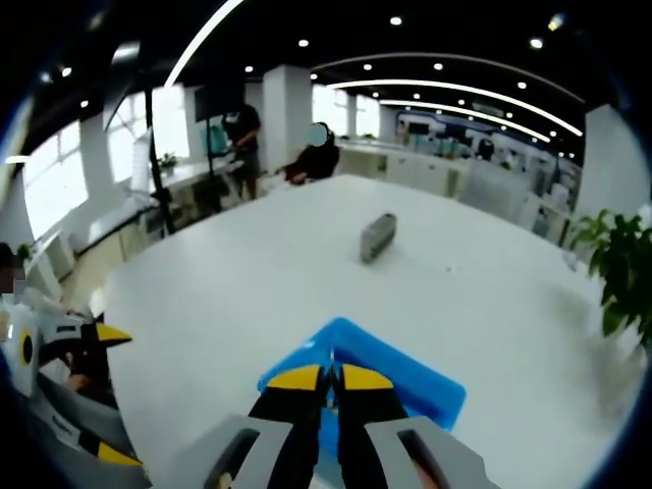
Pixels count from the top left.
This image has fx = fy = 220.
From the camera's point of view, is the container at (417, 387) or pixel (192, 237) farther away?
Pixel (192, 237) is further away.

